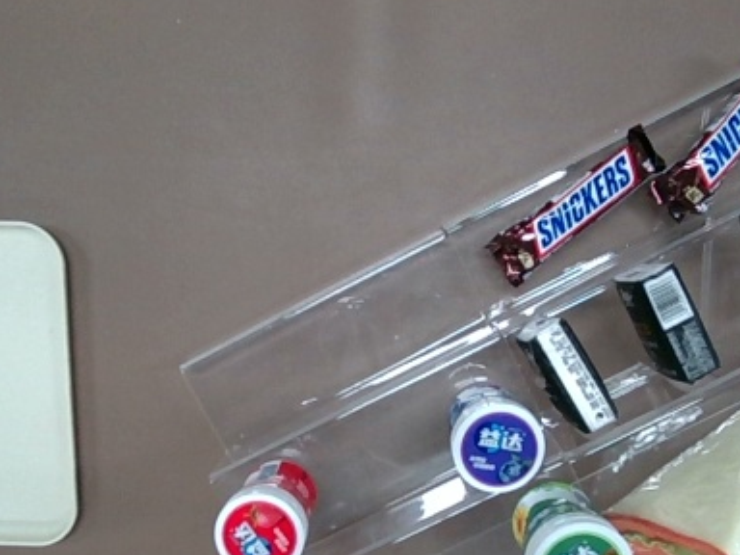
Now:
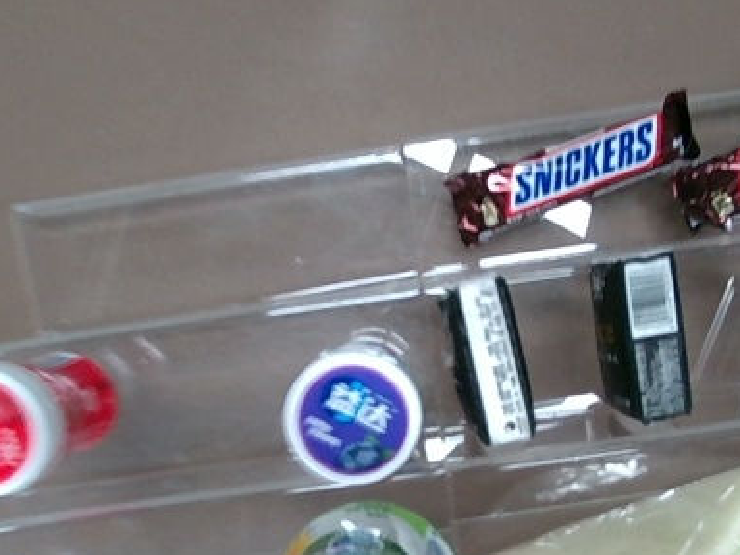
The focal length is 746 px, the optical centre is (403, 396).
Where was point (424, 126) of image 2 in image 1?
[452, 205]
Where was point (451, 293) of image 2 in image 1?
[532, 340]
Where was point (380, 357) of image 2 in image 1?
[498, 399]
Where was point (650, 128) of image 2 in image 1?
[623, 160]
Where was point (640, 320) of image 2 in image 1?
[665, 316]
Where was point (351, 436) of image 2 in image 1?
[501, 460]
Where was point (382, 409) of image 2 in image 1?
[516, 436]
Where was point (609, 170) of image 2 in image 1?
[604, 200]
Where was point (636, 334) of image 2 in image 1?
[666, 326]
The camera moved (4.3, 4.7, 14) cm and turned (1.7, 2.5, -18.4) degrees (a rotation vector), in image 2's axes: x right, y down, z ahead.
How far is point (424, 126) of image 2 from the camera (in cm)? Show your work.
Same point in image 1: (452, 205)
Lens distortion: small
With the camera's turn undone = (452, 205) rotated by (-1.7, -2.5, 18.4) degrees = (473, 248)
Shift in y = 248 - 126 = 122 px
Pixels from centre = 248 - 396 = -148 px
Depth = (focal length * move down - pixels from centre * move ahead) / shift = (746 * 4.7 - (-148) * 14) / 122 = (3506.2 - (-2072)) / 122 = 5578.2 / 122 = 45.7 cm
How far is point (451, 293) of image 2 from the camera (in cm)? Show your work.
Same point in image 1: (532, 340)
Lens distortion: small
With the camera's turn undone = (532, 340) rotated by (-1.7, -2.5, 18.4) degrees = (507, 400)
Shift in y = 400 - 293 = 107 px
Pixels from centre = 400 - 396 = 4 px
Depth = (focal length * move down - pixels from centre * move ahead) / shift = (746 * 4.7 - 4 * 14) / 107 = (3506.2 - 56) / 107 = 3450.2 / 107 = 32.2 cm
